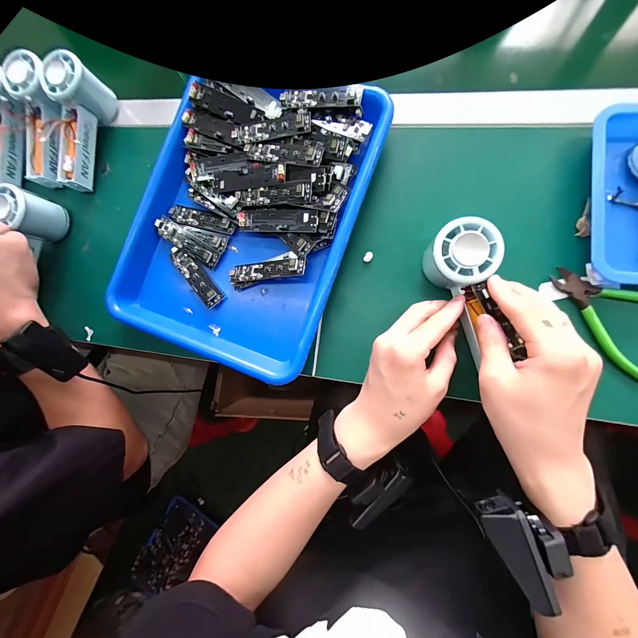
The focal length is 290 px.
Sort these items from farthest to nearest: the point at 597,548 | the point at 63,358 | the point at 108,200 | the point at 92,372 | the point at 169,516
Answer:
the point at 169,516 → the point at 108,200 → the point at 92,372 → the point at 63,358 → the point at 597,548

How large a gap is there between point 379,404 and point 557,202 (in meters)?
0.29

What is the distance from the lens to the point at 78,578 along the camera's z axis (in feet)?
3.08

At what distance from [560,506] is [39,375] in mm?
498

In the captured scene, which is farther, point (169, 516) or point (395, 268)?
point (169, 516)

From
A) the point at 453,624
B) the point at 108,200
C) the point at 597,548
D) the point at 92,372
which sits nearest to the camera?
the point at 597,548

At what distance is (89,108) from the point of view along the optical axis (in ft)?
1.25

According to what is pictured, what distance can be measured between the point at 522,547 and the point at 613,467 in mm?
798

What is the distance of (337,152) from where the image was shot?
1.018ft

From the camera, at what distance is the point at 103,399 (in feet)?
1.19

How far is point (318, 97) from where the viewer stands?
32.0cm

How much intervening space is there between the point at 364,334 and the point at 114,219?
37.6 cm

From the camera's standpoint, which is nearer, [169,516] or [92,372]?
[92,372]

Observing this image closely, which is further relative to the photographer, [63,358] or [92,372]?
[92,372]

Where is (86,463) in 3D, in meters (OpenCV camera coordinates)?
(-0.263, 0.164, 0.327)

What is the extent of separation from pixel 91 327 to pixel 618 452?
112.8cm

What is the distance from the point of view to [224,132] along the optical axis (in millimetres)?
342

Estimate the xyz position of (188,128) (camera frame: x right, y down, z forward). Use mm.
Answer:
(-158, -231, 350)

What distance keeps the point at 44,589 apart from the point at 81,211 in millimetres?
1116

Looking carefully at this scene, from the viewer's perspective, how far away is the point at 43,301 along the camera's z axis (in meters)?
0.35

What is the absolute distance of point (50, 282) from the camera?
376mm

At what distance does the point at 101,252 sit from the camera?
0.40 m

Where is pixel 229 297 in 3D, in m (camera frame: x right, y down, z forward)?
(-0.106, -0.025, 0.343)
